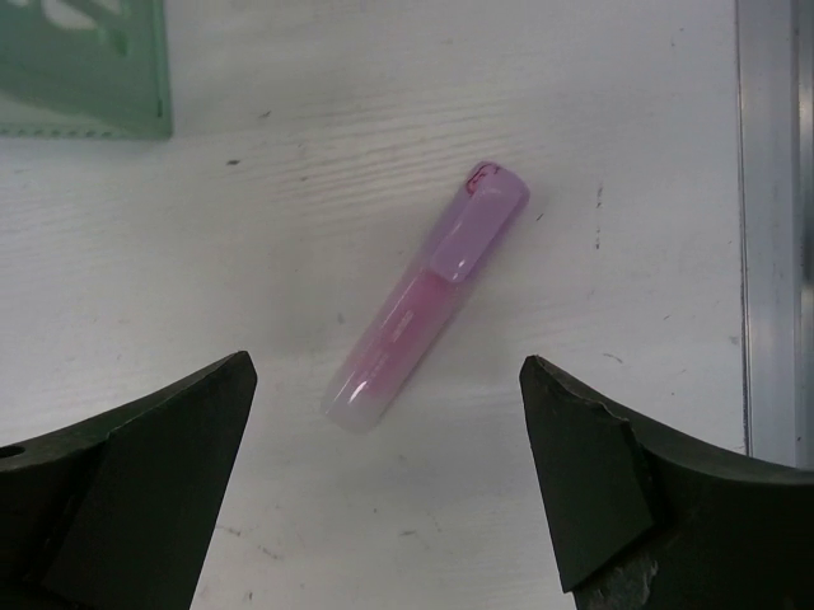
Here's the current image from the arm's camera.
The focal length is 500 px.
Compute the depth of the highlighter in camera coordinates.
~192 millimetres

What's the grasp width for the highlighter?
~26 millimetres

Measure the highlighter for me, longest side.
~123 millimetres

Quick check: how far is the metal rail located at (768,229) from the highlighter located at (426,299)?
~140 millimetres

